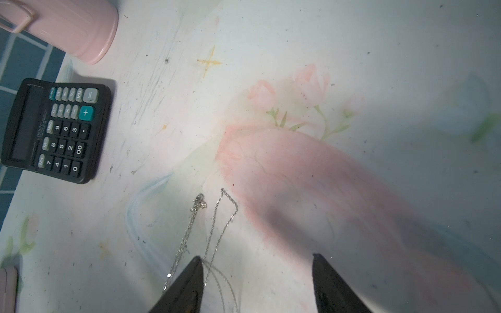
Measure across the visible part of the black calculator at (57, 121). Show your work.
Actual span ≈ 11.5 cm
Opposite edges: (45, 174), (66, 83)
Apparent span = sqrt((66 - 45)^2 + (174 - 83)^2) = 93 px
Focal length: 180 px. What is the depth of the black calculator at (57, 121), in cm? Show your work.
Distance = focal length * actual span / apparent span = 180 * 11.5 / 93 = 22.3 cm
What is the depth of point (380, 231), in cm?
9.9
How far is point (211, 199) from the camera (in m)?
0.146
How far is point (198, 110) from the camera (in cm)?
16.6
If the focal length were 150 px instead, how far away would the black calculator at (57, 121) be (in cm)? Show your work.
Distance = focal length * actual span / apparent span = 150 * 11.5 / 93 = 18.5 cm
